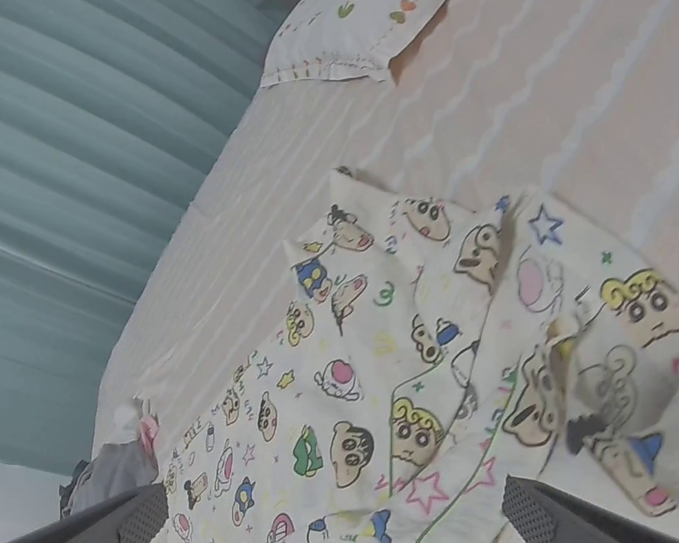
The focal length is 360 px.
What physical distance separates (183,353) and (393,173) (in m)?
0.531

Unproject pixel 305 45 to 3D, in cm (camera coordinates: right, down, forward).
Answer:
(-6.6, -46.9, 67.7)

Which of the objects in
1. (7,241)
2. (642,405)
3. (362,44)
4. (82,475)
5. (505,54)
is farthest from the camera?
(7,241)

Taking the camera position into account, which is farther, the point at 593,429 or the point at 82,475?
the point at 82,475

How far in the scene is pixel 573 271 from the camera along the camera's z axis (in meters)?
0.188

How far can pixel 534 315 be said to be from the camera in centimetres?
20.3

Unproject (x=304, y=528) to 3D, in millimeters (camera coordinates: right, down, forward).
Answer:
(-26, 196, 231)

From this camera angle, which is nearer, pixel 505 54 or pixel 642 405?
pixel 642 405

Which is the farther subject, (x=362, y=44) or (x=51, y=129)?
(x=51, y=129)

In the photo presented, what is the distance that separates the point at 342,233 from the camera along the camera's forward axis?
33.4cm

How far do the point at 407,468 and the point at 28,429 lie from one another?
2588mm

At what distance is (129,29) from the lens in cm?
116.0

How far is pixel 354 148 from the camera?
0.461 meters

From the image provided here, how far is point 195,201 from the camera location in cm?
122.5

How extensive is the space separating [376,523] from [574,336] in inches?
6.29

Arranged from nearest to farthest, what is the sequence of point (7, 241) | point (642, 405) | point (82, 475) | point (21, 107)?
point (642, 405)
point (82, 475)
point (21, 107)
point (7, 241)

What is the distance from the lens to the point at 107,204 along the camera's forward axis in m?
1.407

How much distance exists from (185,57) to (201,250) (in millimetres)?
1005

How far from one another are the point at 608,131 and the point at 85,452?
112.49 inches

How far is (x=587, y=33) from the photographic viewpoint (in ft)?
0.834

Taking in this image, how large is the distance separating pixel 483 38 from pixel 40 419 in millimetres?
2640

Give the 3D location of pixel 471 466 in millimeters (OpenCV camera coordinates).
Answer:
(75, 107, 175)

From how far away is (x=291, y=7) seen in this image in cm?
125.0
